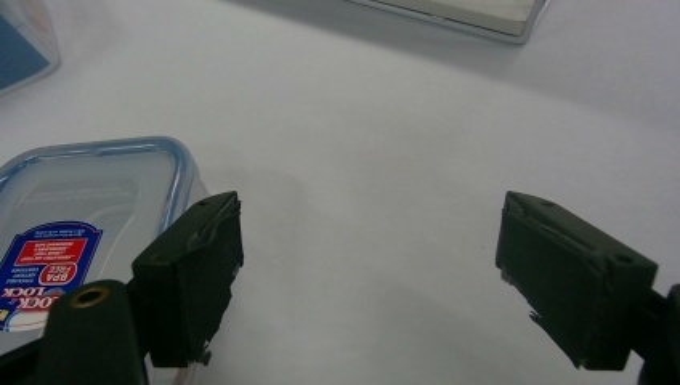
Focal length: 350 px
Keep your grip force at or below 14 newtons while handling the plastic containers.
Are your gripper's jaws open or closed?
Open, spread wide apart
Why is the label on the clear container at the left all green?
It isn't; it's mostly blue and red
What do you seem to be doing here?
I seem to be moving my gripper over a pale surface with plastic containers around it.
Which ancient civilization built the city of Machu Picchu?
The Inca built Machu Picchu in the 15th century.
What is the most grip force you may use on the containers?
14 newtons
The small box near column 85, row 241 is how far from the camera? Roughly is fine.
Roughly 127 mm.
